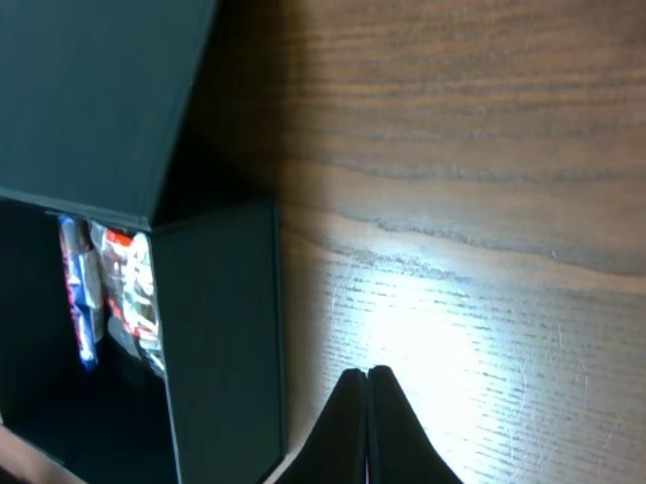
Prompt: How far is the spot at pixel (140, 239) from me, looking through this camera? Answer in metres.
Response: 0.290 metres.

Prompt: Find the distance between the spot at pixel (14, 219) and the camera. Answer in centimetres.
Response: Estimated at 31.3 centimetres.

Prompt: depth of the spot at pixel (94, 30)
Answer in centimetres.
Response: 22.7 centimetres from the camera.

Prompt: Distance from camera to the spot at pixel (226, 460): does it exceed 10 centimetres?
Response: yep

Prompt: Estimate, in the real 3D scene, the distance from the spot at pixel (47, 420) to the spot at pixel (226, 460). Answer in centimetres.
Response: About 17.2 centimetres.

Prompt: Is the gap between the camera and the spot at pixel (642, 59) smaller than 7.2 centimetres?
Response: nope

